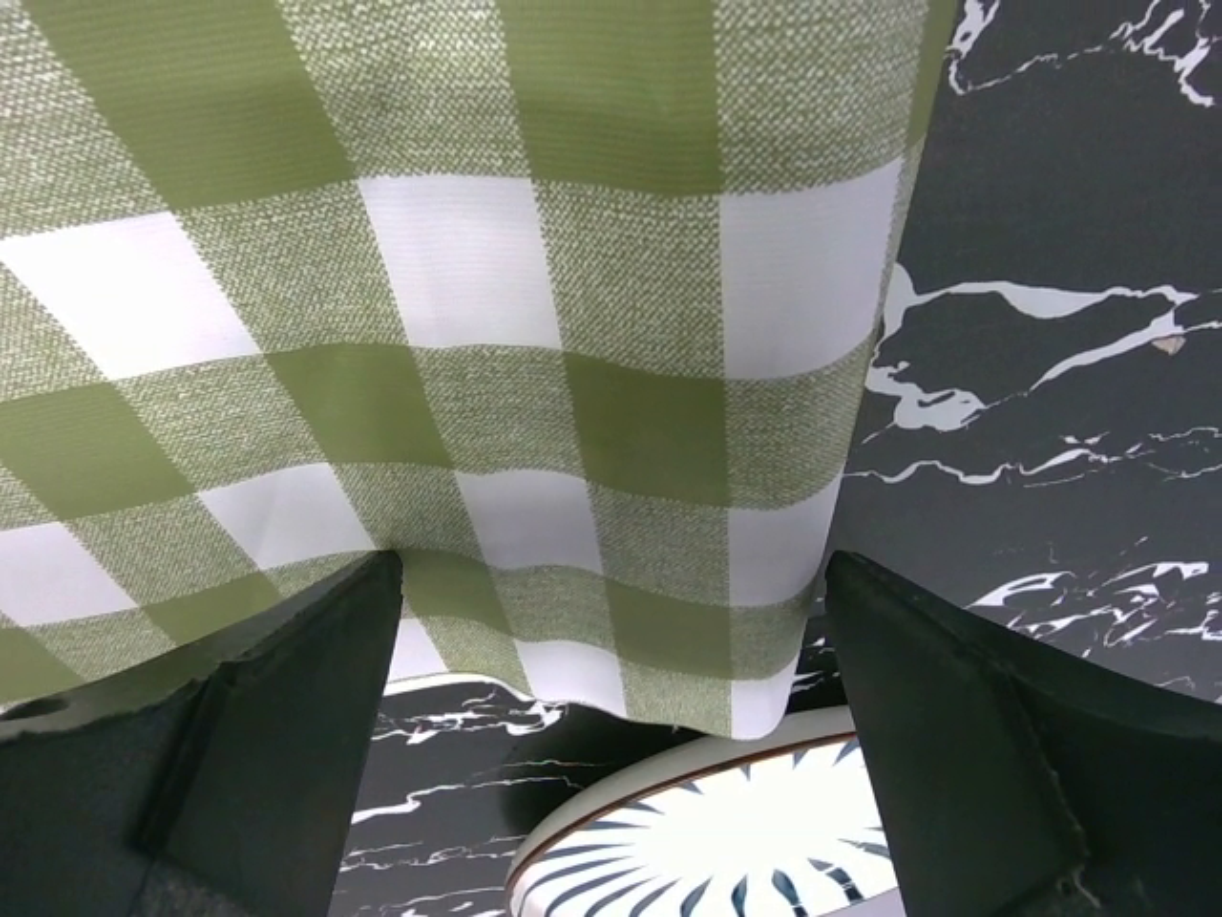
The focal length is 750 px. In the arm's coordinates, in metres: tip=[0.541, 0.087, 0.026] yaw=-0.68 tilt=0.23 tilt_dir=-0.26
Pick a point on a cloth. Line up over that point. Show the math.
Cloth: at (493, 291)
Where the gripper would land: (609, 564)
Error right in the picture ≈ -0.015 m
Error up in the picture ≈ 0.064 m
Picture right, in the arm's axes = (cos(yaw), sin(yaw)) = (cos(-0.68), sin(-0.68)) = (0.778, -0.629)
Picture up, in the arm's axes = (-sin(yaw), cos(yaw)) = (0.629, 0.778)
Move = error right × picture right + error up × picture up = -0.015 × (0.778, -0.629) + 0.064 × (0.629, 0.778) = (0.029, 0.059) m
Target = tip + move = (0.541, 0.087) + (0.029, 0.059) = (0.570, 0.146) m
Distance to move = √(0.029² + 0.059²) = 0.066 m
Lined up already (within 0.02 m)? 0.066 ≥ 0.02, so no
